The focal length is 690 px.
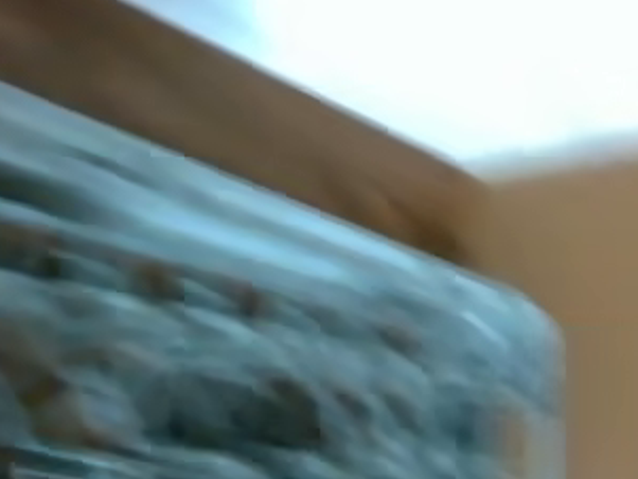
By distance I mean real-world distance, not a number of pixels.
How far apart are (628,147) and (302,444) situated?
33.1 centimetres

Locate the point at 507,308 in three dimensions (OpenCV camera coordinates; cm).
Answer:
(13.1, 4.8, 46.3)

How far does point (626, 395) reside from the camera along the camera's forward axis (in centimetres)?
47.7

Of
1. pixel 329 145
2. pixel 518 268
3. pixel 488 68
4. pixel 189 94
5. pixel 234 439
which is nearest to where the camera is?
pixel 234 439

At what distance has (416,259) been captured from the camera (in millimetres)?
377

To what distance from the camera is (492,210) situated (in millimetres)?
566

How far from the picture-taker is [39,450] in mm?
295

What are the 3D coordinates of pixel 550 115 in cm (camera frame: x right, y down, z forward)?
(17.0, -9.1, 49.3)

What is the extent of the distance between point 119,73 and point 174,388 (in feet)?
0.530

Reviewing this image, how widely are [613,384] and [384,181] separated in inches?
8.91

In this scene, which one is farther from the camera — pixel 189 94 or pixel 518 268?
pixel 518 268

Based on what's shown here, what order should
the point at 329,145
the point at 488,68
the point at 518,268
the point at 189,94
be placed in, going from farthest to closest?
the point at 518,268, the point at 329,145, the point at 488,68, the point at 189,94

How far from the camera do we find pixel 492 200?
22.36 inches

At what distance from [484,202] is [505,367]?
6.12 inches

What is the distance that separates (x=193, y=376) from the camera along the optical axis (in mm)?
348

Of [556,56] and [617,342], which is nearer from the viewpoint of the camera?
[556,56]

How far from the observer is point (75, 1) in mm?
347

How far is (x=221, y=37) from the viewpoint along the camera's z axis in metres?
0.402

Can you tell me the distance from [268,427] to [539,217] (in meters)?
0.289

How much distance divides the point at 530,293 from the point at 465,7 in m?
0.256

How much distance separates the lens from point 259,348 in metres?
0.374

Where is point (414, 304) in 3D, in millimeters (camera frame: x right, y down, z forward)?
(60, 40, 425)
